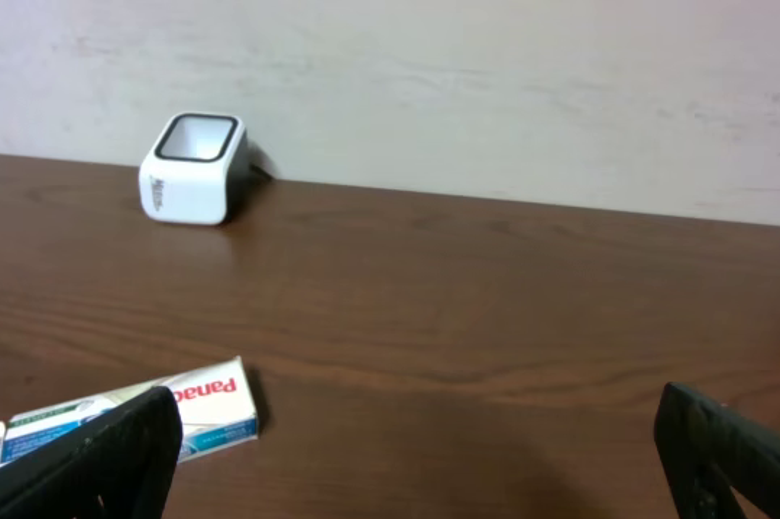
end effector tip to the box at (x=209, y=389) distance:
8.4 in
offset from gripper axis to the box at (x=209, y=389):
4.6 in left, 4.3 in down
